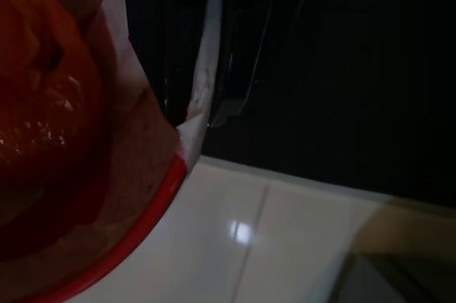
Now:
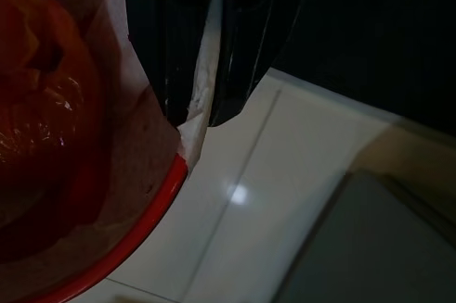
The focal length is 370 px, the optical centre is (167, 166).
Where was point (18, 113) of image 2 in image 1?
moved
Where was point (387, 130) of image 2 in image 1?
[381, 208]
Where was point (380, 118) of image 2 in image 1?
[371, 199]
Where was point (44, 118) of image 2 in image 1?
moved
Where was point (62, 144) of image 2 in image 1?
moved
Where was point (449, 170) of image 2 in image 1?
[449, 238]
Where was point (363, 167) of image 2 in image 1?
[363, 246]
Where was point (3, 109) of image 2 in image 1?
moved
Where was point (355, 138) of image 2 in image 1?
[350, 221]
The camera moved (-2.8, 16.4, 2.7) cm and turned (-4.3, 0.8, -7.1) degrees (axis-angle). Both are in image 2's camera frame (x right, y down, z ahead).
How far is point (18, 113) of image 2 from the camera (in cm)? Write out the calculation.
In image 1: it moved, so can't triangulate
Depth ≈ 17.7 cm
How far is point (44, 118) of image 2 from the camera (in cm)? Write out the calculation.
In image 1: it moved, so can't triangulate
Depth ≈ 17.9 cm
